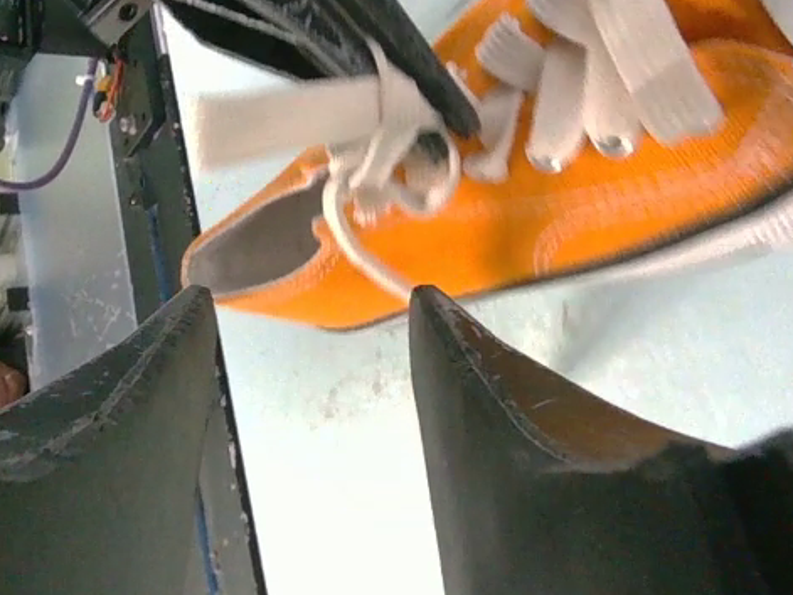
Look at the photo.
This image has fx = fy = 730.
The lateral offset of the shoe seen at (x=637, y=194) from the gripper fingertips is 2.7 inches right.
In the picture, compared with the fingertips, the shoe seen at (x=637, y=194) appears higher.
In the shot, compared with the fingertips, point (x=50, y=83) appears higher.
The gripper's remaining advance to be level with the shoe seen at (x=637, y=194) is 0.7 inches.
